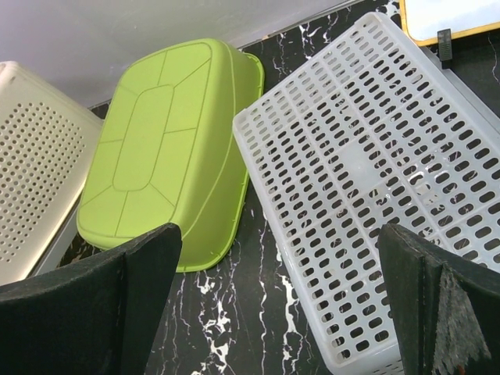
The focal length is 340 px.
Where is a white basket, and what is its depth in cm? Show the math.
Pixel: (30, 130)
Endpoints: (33, 74), (33, 269)
Size in pixels = 269 - 74 = 195 px
Actual size ≈ 30.8 cm
Depth = focal length * actual size / size in pixels = 340 * 30.8 / 195 = 53.7 cm
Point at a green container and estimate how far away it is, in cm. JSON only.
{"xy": [169, 175], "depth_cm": 42.9}
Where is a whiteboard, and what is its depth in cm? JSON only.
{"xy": [466, 16], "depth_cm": 34.8}
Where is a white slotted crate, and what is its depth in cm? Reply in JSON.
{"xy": [371, 150], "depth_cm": 28.2}
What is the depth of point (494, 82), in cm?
35.1
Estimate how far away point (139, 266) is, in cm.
10.8
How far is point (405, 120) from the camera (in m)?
0.28
